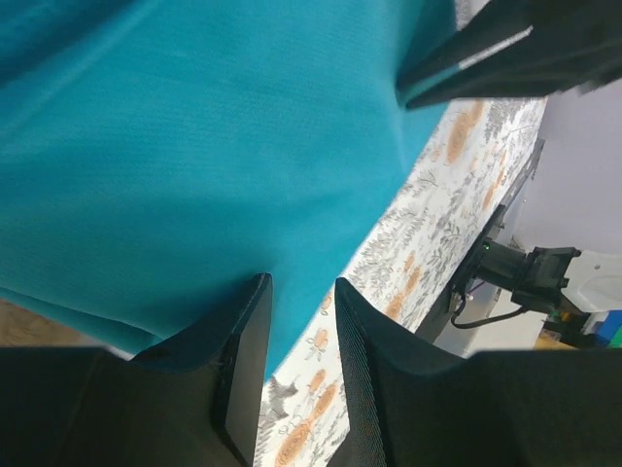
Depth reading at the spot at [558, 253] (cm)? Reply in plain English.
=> Maybe 51.3 cm.
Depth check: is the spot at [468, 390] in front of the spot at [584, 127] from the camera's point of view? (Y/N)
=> Y.
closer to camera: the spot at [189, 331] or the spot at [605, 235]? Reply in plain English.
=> The spot at [189, 331] is in front.
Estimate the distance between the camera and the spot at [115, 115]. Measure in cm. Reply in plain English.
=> That's 9.3 cm.
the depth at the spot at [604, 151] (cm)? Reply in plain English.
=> Estimated at 64.4 cm.
